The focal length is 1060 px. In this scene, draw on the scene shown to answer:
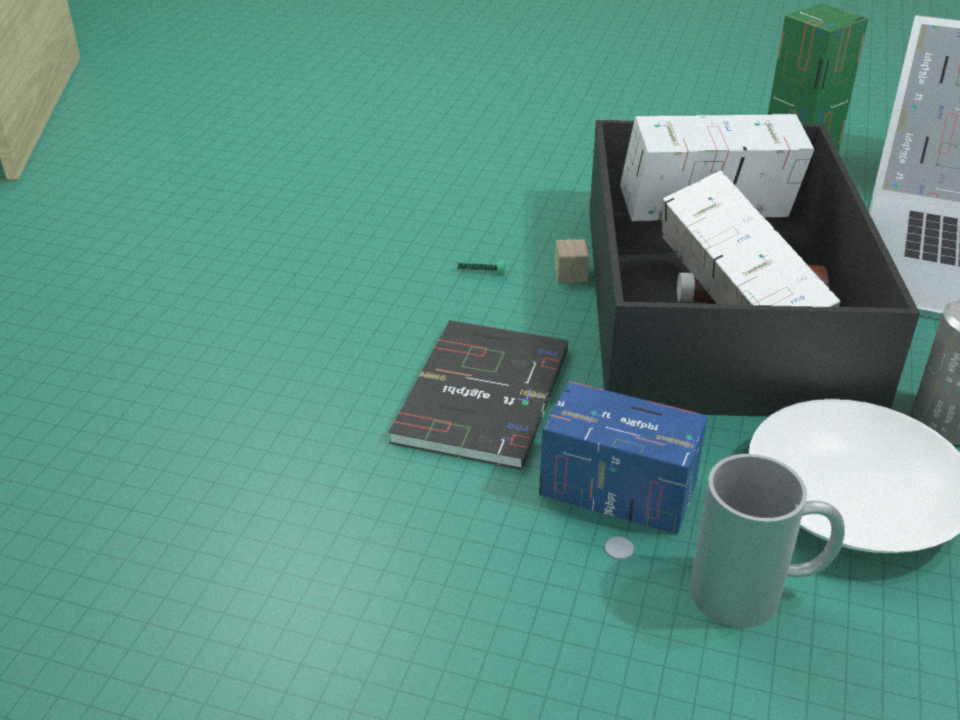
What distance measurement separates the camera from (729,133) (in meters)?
1.114

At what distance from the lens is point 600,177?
1.129 metres

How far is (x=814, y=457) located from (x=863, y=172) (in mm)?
587

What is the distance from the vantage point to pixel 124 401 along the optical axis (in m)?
1.003

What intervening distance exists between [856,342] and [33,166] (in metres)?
1.048

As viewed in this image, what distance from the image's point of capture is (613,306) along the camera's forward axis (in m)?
0.941

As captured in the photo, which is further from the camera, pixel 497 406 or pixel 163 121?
pixel 163 121

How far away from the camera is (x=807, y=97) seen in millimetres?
1293

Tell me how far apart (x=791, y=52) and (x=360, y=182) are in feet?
1.817

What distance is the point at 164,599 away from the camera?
2.668 feet

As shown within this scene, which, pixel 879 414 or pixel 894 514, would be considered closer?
pixel 894 514

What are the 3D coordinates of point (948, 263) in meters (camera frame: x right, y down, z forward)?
(0.519, -0.107, 1.176)

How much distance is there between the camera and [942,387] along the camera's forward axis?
92.8 cm

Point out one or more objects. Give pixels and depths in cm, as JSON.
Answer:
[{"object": "coin", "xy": [619, 548], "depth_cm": 85.3}, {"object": "bowl", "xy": [868, 472], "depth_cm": 92.1}]

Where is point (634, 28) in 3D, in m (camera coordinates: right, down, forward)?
(0.261, -0.560, 1.794)

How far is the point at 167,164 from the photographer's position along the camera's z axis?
1.392m

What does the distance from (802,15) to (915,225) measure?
0.936ft

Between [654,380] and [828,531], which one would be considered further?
[654,380]
